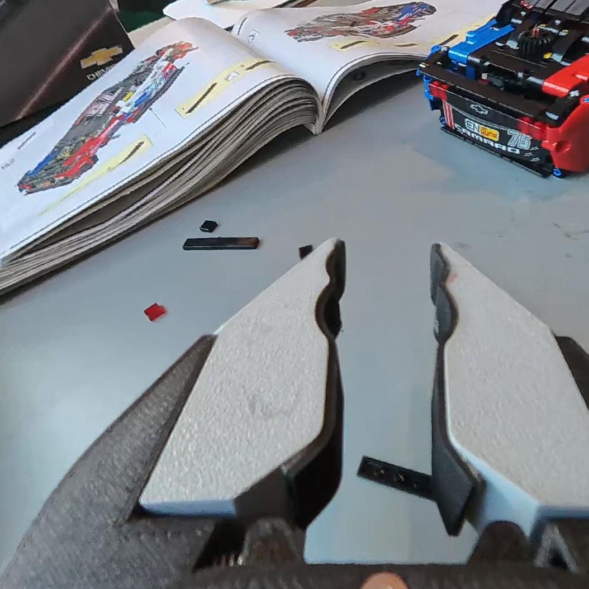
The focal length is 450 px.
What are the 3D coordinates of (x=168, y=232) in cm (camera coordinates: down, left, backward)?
(-4.0, 7.6, -31.6)

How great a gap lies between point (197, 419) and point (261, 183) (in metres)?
0.26

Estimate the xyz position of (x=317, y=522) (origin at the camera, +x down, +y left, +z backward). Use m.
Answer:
(0.084, -0.011, -0.170)

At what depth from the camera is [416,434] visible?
0.578 ft

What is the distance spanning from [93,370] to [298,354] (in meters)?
0.20

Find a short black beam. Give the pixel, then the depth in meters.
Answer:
(396, 478), 0.166 meters

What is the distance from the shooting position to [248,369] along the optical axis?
0.294ft

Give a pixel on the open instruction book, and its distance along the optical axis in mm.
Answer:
[179, 123], 325 mm

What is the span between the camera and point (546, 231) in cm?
21.7

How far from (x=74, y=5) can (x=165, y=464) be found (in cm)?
53.2

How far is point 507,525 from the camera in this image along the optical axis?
0.183 ft

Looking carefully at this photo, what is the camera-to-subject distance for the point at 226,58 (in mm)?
348

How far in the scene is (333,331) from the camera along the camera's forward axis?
0.11 m

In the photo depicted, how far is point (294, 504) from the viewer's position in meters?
0.07

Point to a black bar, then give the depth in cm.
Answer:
[221,243], 28.7 cm

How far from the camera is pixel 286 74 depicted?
12.23 inches
